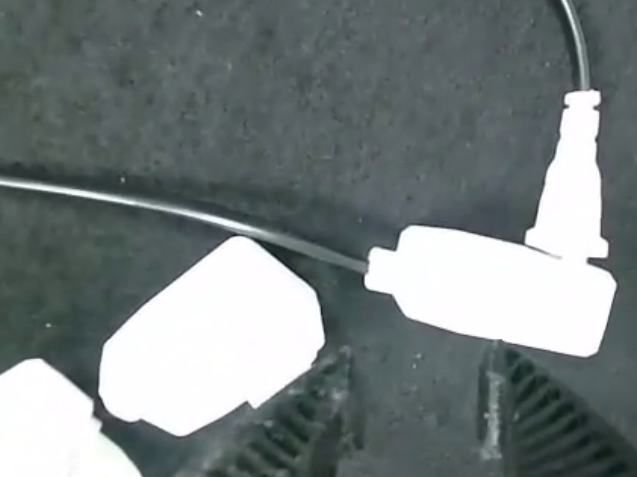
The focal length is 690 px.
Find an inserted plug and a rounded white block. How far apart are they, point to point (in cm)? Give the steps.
Inserted plug: pixel (574, 185), depth ~ 16.4 cm
Rounded white block: pixel (211, 329), depth ~ 16.3 cm
Difference across the image ~ 9.3 cm
Depth difference = 16.4 - 16.3 = 0.1 cm
Distance = sqrt(difference across the image**2 + depth difference**2) = sqrt(9.3**2 + 0.1**2) = 9.3 cm
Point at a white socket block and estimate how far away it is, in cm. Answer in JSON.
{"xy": [498, 291], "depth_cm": 16.0}
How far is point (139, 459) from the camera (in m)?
0.191
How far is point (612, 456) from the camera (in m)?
0.102
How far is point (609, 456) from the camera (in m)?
0.102
